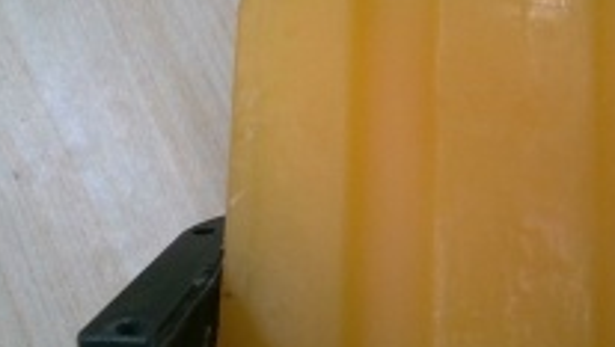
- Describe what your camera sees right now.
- A large yellow-orange object with vertical ridges and a slightly glossy surface fills the right side of my view. At the lower left, a black piece that looks like one of my gripper's fingers sits beside it. Behind them is a pale surface with a wood-like grain.
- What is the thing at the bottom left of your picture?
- A black gripper finger, it appears
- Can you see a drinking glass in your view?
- No, I don't see a drinking glass.
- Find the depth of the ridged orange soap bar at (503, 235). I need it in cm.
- Approximately 7.1 cm
